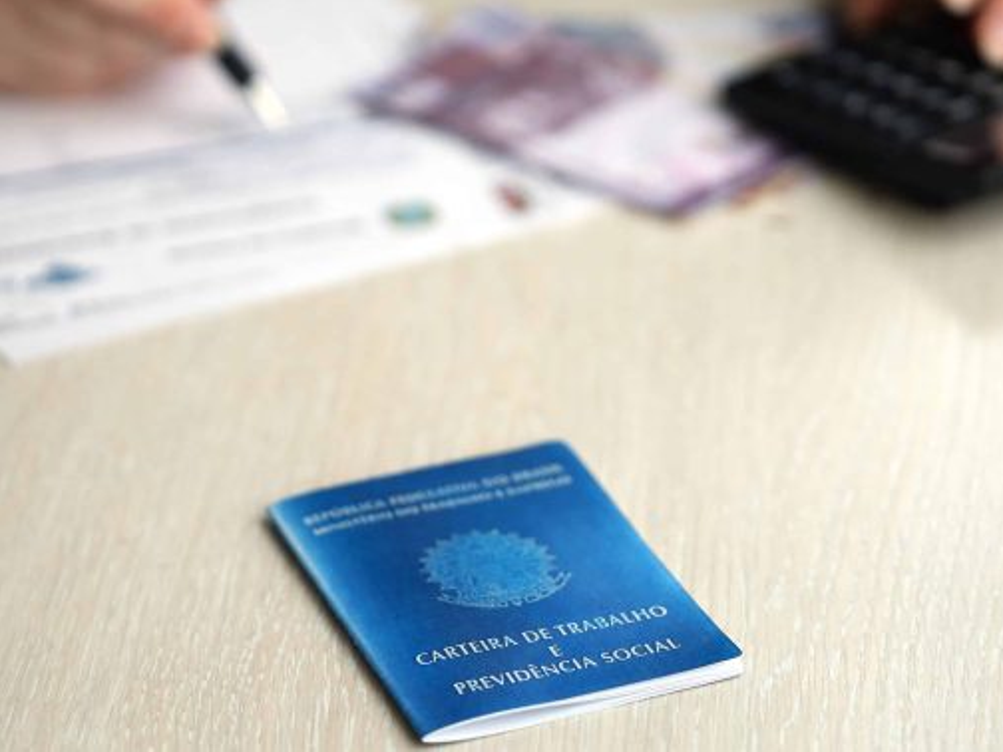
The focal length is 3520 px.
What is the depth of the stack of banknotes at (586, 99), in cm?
131.2
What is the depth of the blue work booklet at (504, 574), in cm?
101.5
